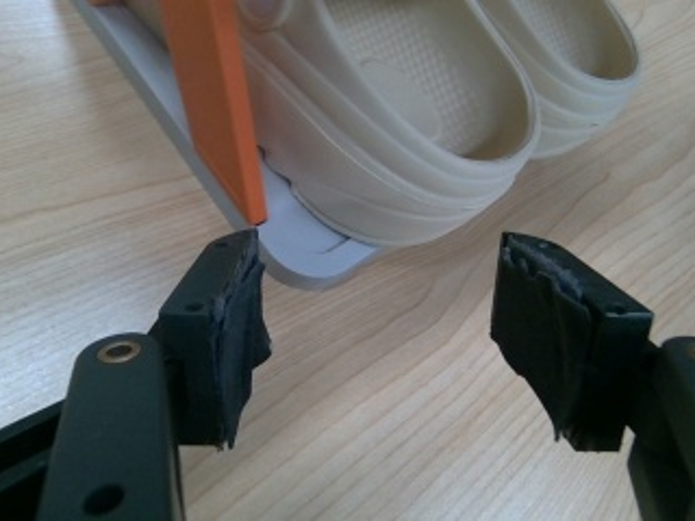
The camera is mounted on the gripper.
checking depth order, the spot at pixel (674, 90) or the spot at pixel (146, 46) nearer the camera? The spot at pixel (146, 46).
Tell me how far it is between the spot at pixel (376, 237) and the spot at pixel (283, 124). 5.1 cm.
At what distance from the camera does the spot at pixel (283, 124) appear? 15.8 cm.
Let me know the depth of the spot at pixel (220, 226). 17.4 cm.
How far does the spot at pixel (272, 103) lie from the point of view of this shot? 15.7 cm.
